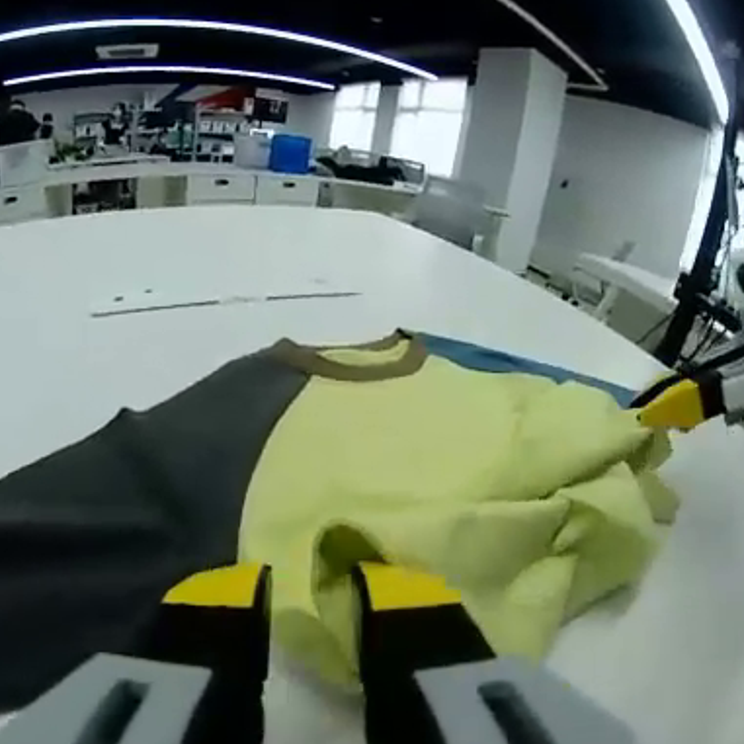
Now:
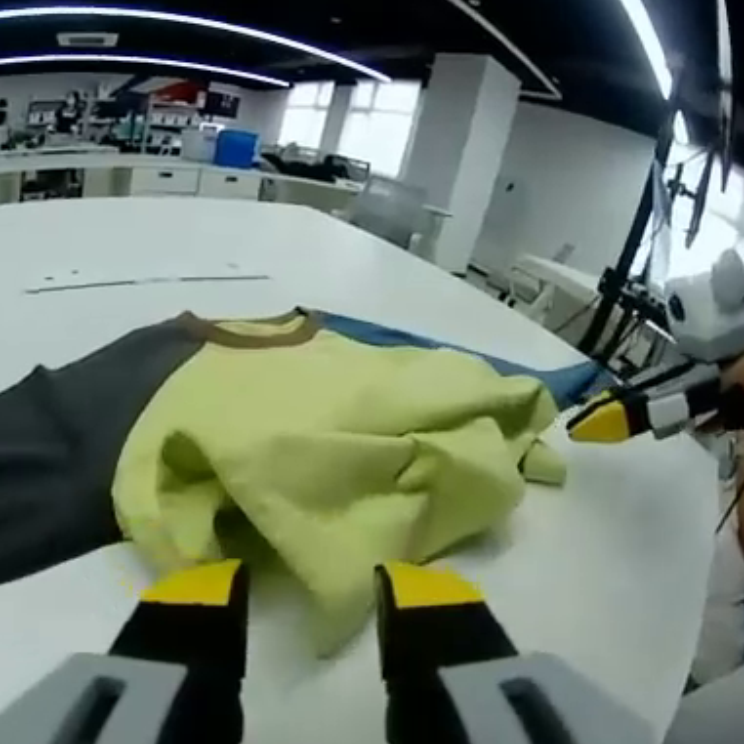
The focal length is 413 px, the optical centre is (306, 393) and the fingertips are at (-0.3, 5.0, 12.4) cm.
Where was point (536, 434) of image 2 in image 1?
[654, 469]
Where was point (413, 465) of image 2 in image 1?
[566, 526]
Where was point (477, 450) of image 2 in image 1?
[620, 503]
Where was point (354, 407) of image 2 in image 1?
[483, 451]
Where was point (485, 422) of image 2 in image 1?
[620, 468]
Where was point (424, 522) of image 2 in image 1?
[572, 585]
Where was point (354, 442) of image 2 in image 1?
[499, 498]
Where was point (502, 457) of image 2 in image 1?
[641, 508]
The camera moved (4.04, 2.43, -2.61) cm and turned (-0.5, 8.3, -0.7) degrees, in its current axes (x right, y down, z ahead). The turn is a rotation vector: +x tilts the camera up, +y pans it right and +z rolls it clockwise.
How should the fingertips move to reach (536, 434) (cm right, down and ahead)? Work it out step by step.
In image 1: (654, 469)
Lens distortion: too large to triangulate
Estimated depth ~ 26.5 cm
Right of the camera ~ 16.6 cm
Down from the camera ~ 2.9 cm
From the fingertips = (right, down, depth) - fingertips = (16.6, 2.9, 26.5) - (-0.3, 5.0, 12.4) = (16.9, -2.1, 14.1) cm
Between the fingers? no
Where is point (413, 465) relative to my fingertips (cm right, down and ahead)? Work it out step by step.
In image 1: (566, 526)
Lens distortion: too large to triangulate
Estimated depth ~ 18.9 cm
Right of the camera = (x - centre x) * depth / focal length = (413 - 306) * 18.9 / 413 = 4.9 cm
Down from the camera = (y - centre y) * depth / focal length = (465 - 393) * 18.9 / 413 = 3.3 cm
From the fingertips = (right, down, depth) - fingertips = (4.9, 3.3, 18.9) - (-0.3, 5.0, 12.4) = (5.2, -1.7, 6.5) cm
Between the fingers? no
